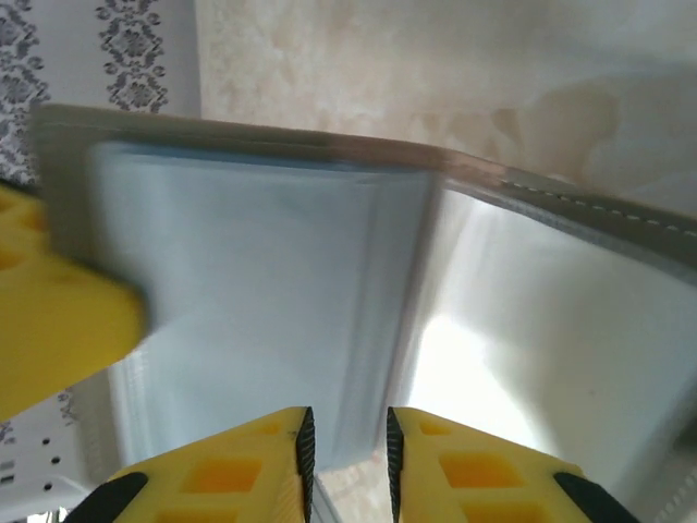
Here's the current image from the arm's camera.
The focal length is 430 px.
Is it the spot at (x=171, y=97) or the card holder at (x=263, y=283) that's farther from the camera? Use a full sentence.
Depth comparison of the spot at (x=171, y=97) and the card holder at (x=263, y=283): the farther is the spot at (x=171, y=97).
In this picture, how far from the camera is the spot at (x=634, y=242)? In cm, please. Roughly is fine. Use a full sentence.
In this image, the depth of the spot at (x=634, y=242) is roughly 10 centimeters.
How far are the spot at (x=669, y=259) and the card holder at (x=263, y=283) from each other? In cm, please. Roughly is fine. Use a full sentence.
A straight line from the spot at (x=669, y=259) to the card holder at (x=263, y=283) would be 9 centimeters long.
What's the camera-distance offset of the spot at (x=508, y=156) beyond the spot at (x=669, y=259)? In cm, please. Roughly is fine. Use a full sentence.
The spot at (x=508, y=156) is farther from the camera than the spot at (x=669, y=259) by 4 centimeters.
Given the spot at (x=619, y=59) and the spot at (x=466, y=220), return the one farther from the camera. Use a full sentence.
Of the spot at (x=619, y=59) and the spot at (x=466, y=220), the more distant from the viewpoint is the spot at (x=466, y=220).
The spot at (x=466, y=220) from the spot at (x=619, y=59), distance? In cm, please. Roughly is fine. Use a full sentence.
distance from the spot at (x=466, y=220) to the spot at (x=619, y=59) is roughly 6 centimeters
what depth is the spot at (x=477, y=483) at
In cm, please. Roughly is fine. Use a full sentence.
The spot at (x=477, y=483) is at a depth of 7 centimeters.
